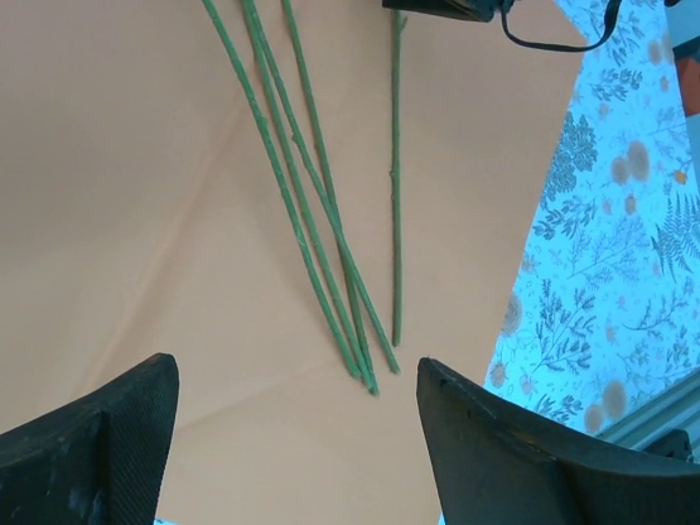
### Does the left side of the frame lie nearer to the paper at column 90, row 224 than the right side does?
Yes.

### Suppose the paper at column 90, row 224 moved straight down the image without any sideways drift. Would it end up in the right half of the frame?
No.

